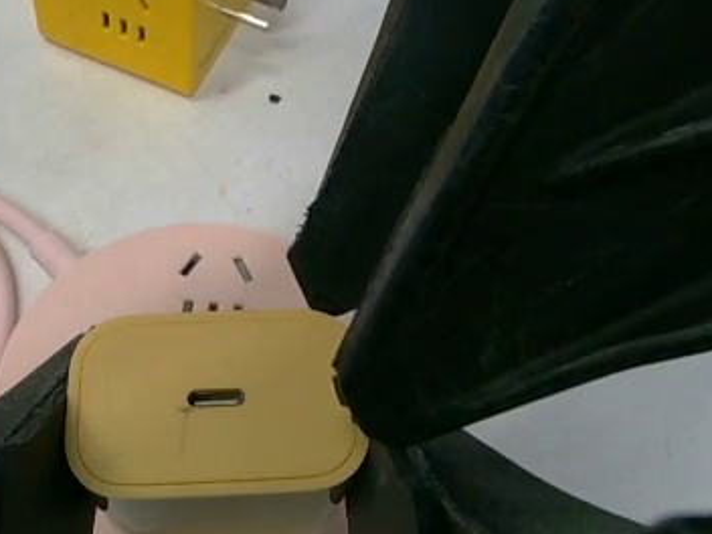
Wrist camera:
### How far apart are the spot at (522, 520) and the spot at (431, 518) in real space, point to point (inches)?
0.3in

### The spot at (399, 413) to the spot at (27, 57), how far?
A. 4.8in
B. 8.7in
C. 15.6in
B. 8.7in

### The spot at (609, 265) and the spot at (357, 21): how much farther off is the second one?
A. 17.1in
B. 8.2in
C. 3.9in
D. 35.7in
B. 8.2in

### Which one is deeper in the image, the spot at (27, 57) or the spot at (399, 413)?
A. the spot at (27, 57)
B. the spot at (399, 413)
A. the spot at (27, 57)

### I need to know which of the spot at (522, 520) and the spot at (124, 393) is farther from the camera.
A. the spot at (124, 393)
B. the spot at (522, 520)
A. the spot at (124, 393)

